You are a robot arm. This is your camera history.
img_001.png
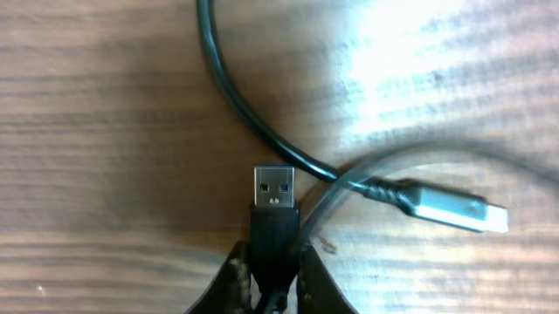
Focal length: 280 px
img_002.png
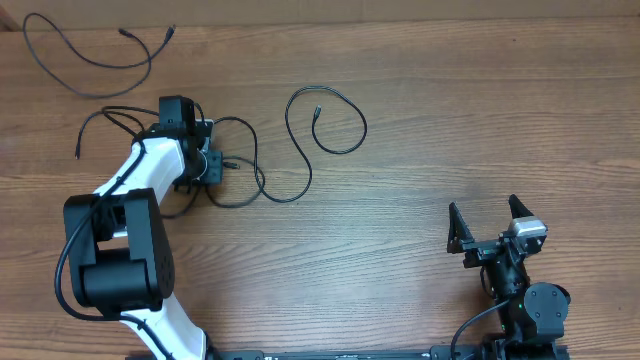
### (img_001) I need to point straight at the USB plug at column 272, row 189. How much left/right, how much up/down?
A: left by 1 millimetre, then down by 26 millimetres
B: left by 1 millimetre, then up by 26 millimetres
B

